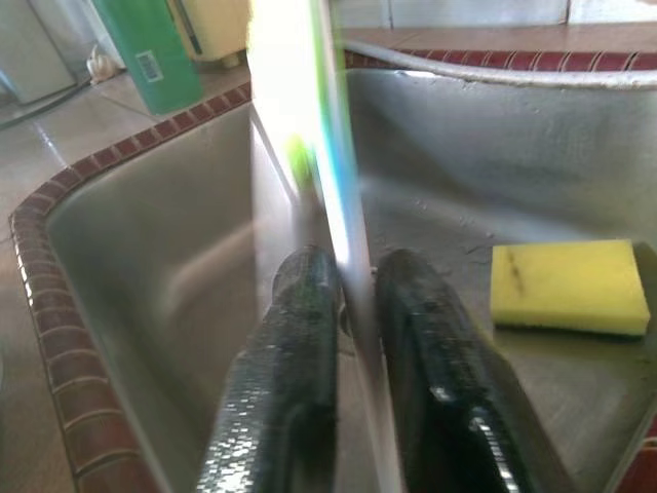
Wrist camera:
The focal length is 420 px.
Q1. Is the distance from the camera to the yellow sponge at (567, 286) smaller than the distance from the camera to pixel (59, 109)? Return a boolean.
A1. true

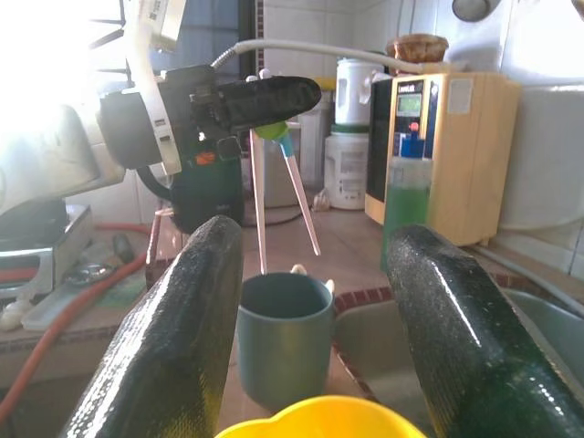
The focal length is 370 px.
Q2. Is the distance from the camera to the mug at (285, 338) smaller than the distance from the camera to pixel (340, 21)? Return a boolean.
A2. true

